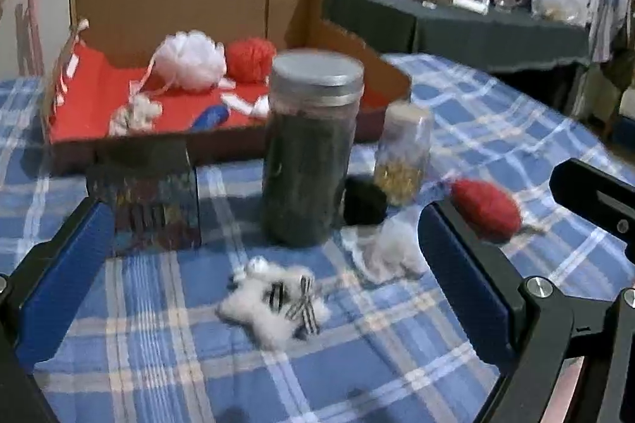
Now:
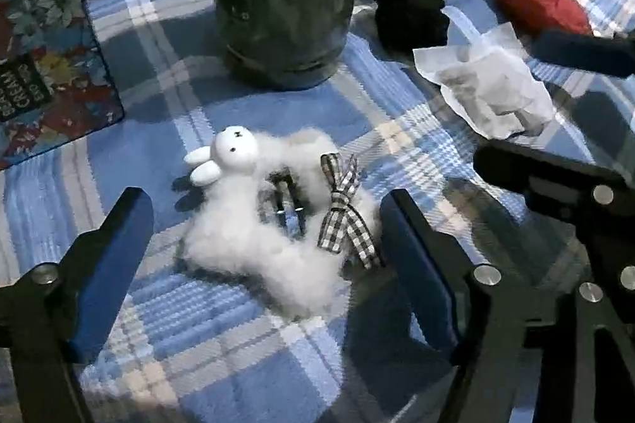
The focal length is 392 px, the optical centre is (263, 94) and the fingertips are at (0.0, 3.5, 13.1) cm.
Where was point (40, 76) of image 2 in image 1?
[164, 214]
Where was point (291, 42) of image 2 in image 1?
[300, 221]
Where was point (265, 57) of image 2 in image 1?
[285, 227]
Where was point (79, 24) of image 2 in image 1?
[191, 194]
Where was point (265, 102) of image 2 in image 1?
[281, 251]
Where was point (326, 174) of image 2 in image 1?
[301, 286]
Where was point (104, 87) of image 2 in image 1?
[194, 228]
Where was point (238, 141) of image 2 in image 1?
[258, 263]
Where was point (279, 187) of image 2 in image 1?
[275, 289]
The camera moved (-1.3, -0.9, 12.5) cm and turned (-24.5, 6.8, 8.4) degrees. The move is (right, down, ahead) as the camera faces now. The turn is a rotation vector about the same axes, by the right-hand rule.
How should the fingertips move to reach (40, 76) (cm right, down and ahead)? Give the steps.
In image 1: (164, 214)
Lens distortion: too large to triangulate
Depth by eye: about 11.4 cm
Right of the camera: about -7.3 cm
Down from the camera: about -0.6 cm
Offset = (right, down, depth) - fingertips = (-7.3, -0.6, 11.4) - (0.0, 3.5, 13.1) = (-7.3, -4.1, -1.7) cm
Would the fingertips close on that exact spot? no
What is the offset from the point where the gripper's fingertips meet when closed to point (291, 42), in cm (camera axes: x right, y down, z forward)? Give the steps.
In image 1: (300, 221)
Lens distortion: too large to triangulate
Depth by eye: about 14.3 cm
Right of the camera = (x - centre x) * depth / focal length = (291 - 263) * 14.3 / 392 = 1.0 cm
Down from the camera = (y - centre y) * depth / focal length = (42 - 94) * 14.3 / 392 = -1.9 cm
Offset = (right, down, depth) - fingertips = (1.0, -1.9, 14.3) - (0.0, 3.5, 13.1) = (1.0, -5.4, 1.2) cm
Would the fingertips close on that exact spot? no
